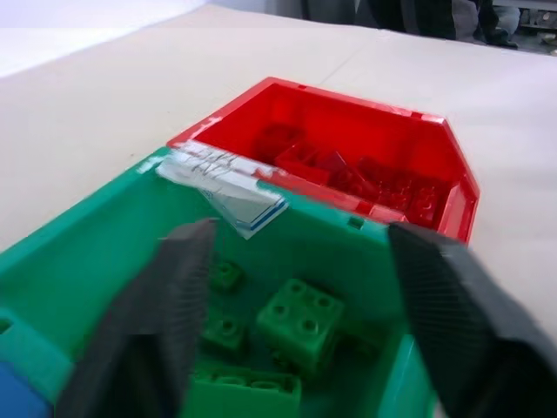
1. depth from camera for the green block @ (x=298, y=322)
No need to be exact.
around 16 cm
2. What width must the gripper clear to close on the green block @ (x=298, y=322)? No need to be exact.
around 4 cm
